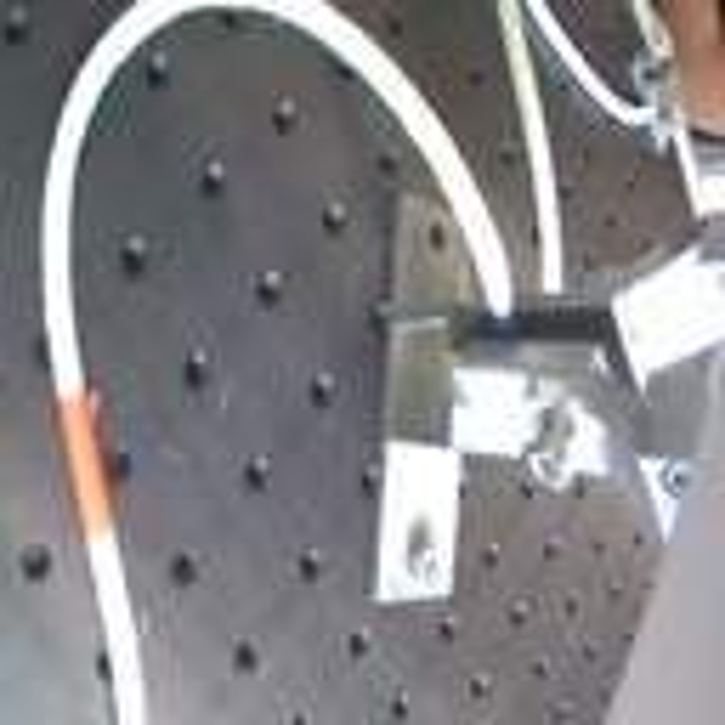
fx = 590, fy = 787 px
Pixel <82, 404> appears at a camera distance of 116 mm.
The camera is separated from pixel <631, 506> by 247 mm.
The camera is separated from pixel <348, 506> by 160 mm.
